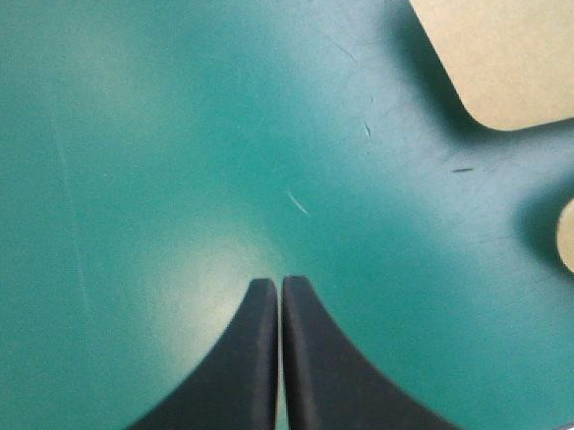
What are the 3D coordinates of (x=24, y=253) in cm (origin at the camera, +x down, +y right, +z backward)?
(2.5, -16.7, -30.9)

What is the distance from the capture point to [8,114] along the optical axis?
31.0 centimetres

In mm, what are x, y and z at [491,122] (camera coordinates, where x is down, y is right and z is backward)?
(-46, 100, -240)

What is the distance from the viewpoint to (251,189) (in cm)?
27.4

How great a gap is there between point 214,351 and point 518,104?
0.696ft

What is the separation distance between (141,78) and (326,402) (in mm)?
261

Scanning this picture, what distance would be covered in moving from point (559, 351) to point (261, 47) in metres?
0.217

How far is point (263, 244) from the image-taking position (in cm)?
27.4

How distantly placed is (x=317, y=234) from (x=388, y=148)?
0.059m

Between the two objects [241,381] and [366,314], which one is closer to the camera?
[241,381]

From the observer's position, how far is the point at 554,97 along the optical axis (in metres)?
0.235

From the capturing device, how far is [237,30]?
273 millimetres

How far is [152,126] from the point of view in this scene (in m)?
0.287

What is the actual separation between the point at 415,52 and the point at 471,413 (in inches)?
7.27

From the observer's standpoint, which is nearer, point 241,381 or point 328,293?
point 241,381

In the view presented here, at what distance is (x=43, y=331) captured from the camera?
30.8 centimetres

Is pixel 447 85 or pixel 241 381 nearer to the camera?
pixel 241 381

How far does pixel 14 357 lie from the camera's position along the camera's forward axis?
1.026 feet

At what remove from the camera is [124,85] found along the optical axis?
290 millimetres

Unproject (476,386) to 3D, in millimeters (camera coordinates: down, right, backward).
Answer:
(85, 93, -251)

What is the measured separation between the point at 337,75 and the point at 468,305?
137 mm
